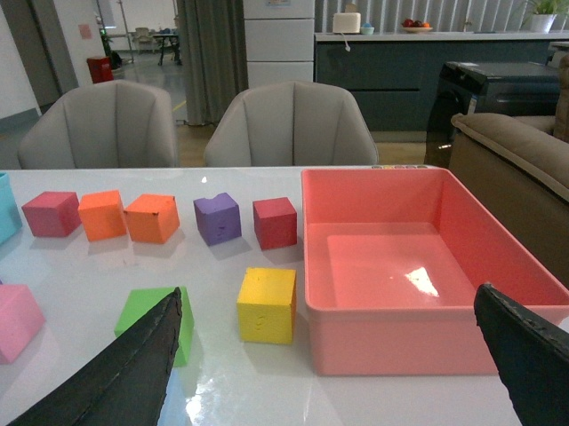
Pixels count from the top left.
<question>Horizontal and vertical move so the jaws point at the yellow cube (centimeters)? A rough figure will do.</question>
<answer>left by 3; down by 20</answer>
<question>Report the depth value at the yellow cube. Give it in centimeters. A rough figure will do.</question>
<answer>38</answer>
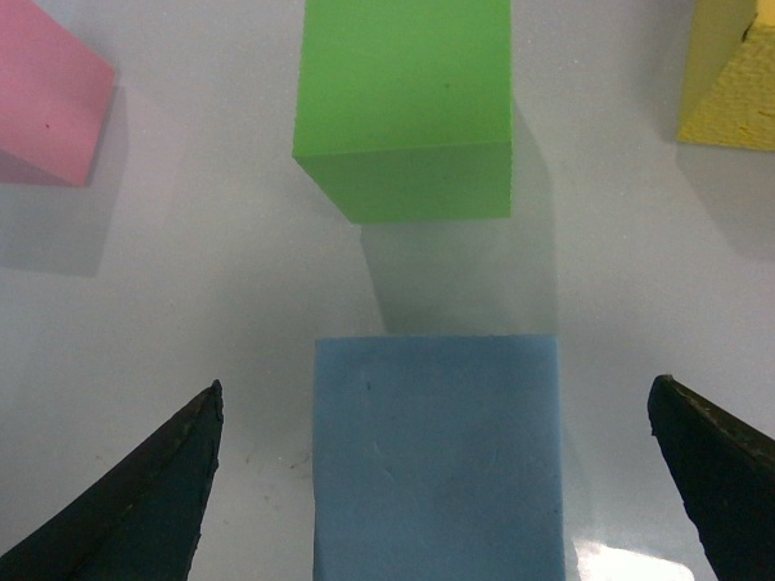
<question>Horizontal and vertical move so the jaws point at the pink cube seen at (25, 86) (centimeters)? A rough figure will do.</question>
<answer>left by 15; up by 3</answer>
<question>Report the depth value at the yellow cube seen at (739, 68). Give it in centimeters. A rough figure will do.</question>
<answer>14</answer>
